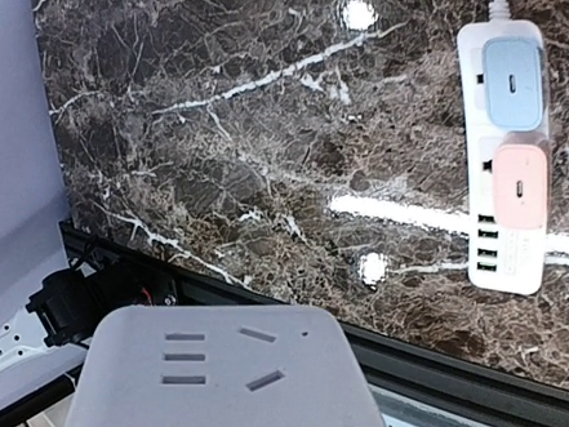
Between pixel <48, 401> and pixel <547, 296>, the one that comes first in depth is pixel <547, 296>.
Weighing pixel <503, 127> against pixel <124, 188> for camera distance, the nearer is pixel <503, 127>.
Pixel <138, 311> is at a depth of 90 mm.
Pixel <374, 378> sits 378 mm from the camera.
